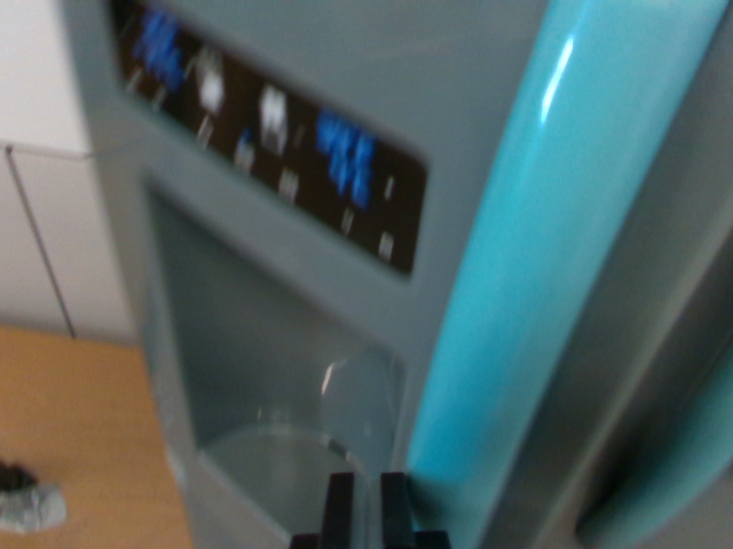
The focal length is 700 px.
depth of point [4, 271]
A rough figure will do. Point [4, 271] sits about 61 cm away.
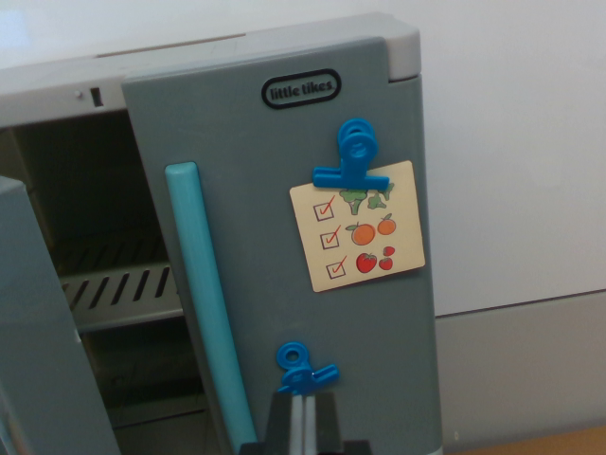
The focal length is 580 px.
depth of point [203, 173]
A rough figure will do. Point [203, 173] sits about 36 cm away.
